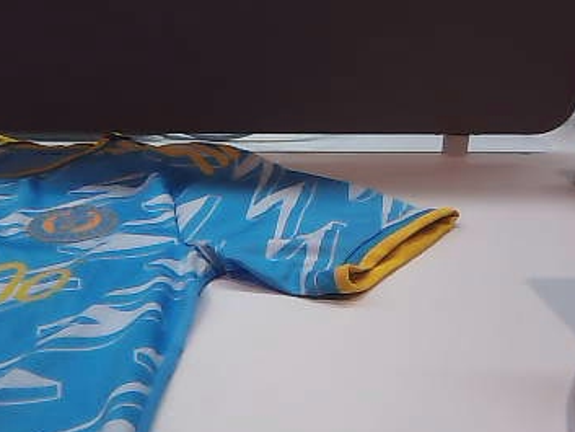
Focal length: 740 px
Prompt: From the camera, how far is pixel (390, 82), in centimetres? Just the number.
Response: 71.0

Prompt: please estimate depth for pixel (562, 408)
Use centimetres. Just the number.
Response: 40.2

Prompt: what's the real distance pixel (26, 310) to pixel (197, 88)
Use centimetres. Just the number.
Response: 32.1

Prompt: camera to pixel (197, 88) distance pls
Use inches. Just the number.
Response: 28.4

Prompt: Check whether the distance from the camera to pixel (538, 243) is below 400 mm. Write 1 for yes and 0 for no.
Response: 0

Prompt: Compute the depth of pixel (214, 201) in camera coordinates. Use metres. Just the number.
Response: 0.653

